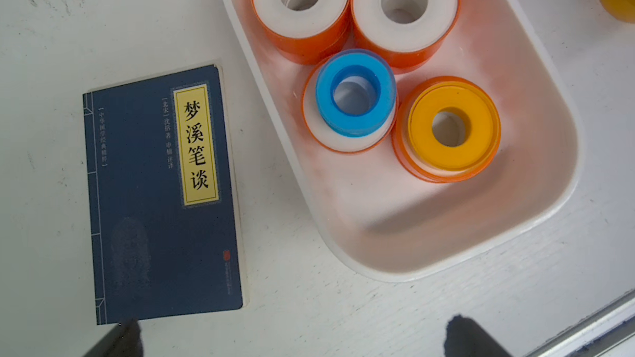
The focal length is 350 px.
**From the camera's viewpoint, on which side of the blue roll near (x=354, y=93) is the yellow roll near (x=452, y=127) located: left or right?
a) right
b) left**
a

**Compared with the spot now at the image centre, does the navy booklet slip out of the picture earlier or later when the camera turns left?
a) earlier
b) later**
b

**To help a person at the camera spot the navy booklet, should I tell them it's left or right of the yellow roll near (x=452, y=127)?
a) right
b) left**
b

